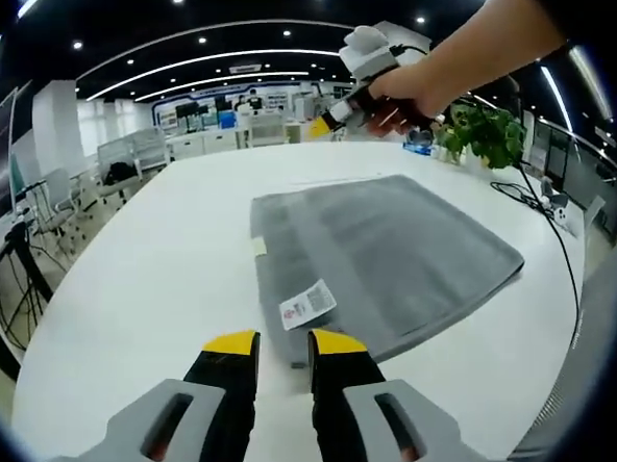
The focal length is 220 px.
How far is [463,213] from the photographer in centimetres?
37.1

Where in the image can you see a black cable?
(561, 242)

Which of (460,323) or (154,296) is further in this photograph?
(154,296)

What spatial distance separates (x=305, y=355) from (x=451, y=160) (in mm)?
994

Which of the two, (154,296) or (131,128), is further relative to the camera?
(131,128)

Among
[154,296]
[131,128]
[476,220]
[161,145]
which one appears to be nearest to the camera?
[154,296]

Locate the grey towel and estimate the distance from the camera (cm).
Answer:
[384,250], 27.3 cm

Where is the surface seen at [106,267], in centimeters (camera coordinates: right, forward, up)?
(-29.5, 22.2, -5.5)

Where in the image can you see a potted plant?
(484,135)

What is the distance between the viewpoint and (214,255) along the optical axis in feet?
0.861

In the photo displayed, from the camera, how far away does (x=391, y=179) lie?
53.5cm

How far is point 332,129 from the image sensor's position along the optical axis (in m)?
0.306

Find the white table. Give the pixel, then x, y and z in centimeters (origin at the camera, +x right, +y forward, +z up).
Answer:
[154, 259], at (-20.8, 24.7, -3.9)

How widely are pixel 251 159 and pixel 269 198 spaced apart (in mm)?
388

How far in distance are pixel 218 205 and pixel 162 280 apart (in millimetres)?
210

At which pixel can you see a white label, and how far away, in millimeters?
(309,304), 197 millimeters

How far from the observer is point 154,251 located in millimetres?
265

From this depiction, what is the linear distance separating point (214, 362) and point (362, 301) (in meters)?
0.158

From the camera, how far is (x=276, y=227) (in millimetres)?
321

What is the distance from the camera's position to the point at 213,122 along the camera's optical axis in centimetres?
472.9

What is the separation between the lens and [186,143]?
2.193m

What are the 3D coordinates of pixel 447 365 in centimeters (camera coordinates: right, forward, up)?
(11.8, 13.1, -11.1)
